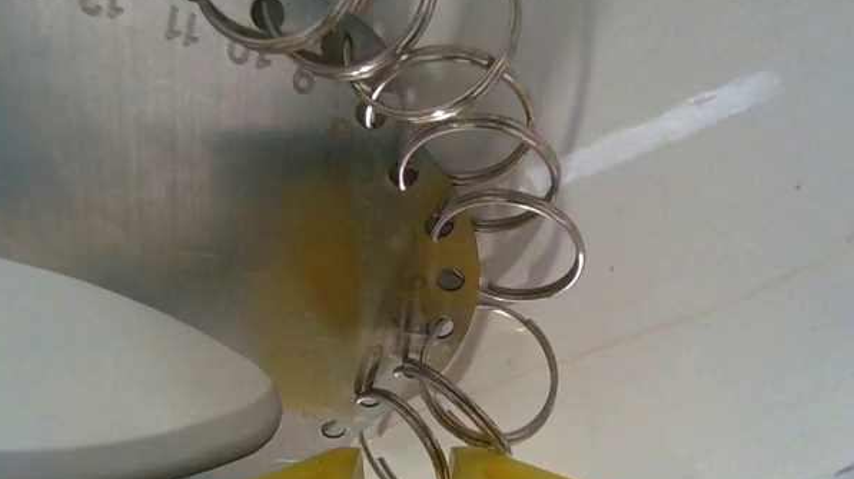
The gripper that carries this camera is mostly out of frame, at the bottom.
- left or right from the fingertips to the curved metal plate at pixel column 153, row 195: left
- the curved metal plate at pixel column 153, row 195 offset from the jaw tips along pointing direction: 0.01 m
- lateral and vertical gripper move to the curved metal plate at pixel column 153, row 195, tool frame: left by 0.04 m and up by 0.04 m
